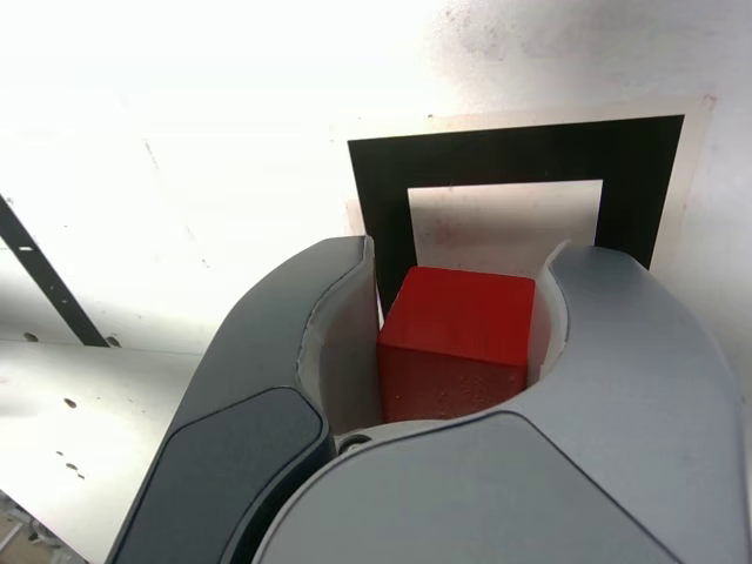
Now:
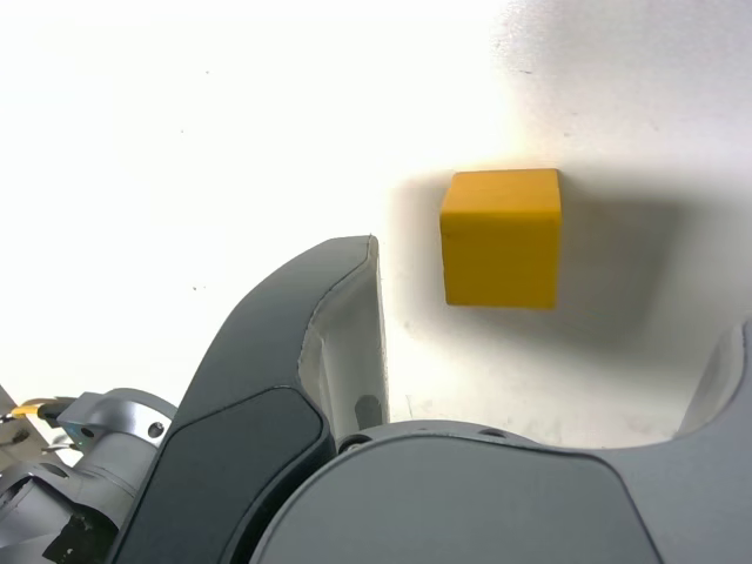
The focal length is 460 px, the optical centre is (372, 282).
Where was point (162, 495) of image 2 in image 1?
on the gripper
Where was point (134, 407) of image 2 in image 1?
out of view
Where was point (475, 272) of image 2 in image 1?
out of view
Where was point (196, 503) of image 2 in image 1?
on the gripper
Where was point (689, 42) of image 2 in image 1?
out of view
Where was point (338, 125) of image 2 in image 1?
out of view
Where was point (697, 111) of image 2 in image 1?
out of view
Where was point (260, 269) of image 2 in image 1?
out of view
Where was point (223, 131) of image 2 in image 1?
out of view
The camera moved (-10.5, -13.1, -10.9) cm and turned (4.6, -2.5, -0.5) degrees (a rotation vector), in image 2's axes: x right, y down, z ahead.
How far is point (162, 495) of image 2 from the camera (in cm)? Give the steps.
Same point in image 1: it moves with the camera, so can't triangulate
Depth by eye ≈ 6.2 cm
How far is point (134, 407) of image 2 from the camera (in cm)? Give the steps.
Same point in image 1: out of view, so can't triangulate
Depth by eye ≈ 34.4 cm
